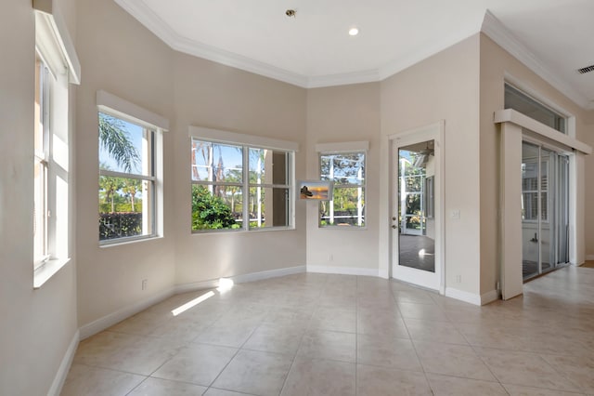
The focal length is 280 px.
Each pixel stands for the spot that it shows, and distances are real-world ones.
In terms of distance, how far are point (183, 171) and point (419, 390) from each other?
3.56 m

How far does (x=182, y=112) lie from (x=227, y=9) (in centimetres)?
143

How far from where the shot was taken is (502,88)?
372cm

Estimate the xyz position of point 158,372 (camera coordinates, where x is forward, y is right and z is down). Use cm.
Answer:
(212, -106, 132)

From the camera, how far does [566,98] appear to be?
209 inches

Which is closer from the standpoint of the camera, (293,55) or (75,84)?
(75,84)

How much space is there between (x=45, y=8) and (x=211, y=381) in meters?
2.58

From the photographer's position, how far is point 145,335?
2695 millimetres

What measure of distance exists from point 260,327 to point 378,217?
2.80m

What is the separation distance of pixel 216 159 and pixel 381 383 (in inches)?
138

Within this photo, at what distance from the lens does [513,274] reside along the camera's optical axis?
12.3 ft

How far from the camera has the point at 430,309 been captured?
3348 millimetres

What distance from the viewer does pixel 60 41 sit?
1.86 metres

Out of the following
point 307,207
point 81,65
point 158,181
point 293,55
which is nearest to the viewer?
point 81,65

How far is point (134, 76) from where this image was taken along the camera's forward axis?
320 centimetres

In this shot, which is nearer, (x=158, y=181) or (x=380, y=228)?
(x=158, y=181)

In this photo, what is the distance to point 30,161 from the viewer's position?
5.04ft

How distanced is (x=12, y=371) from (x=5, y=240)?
628 mm

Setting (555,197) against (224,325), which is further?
(555,197)

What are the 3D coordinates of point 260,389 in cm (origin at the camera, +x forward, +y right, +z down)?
(192, -25, 132)

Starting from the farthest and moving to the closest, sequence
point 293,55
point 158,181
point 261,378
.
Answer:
point 293,55 → point 158,181 → point 261,378

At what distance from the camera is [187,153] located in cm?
393

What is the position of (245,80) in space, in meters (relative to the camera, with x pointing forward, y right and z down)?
(4.47, -0.83, -1.89)
